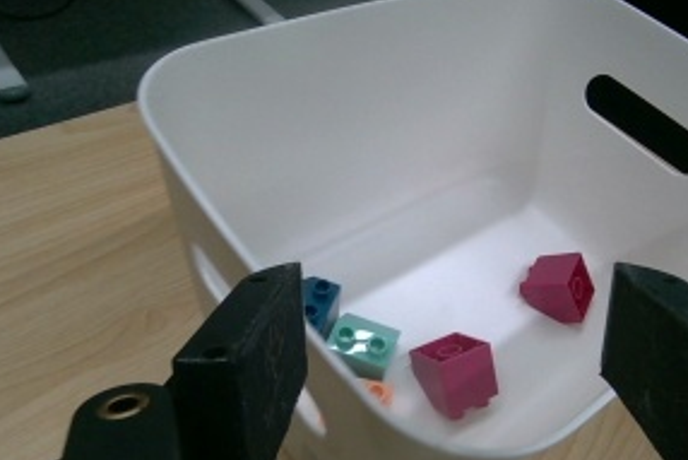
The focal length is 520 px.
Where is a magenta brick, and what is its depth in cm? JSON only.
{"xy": [451, 362], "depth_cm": 25.3}
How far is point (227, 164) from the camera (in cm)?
22.9
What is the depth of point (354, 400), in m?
0.123
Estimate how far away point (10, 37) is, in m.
1.377
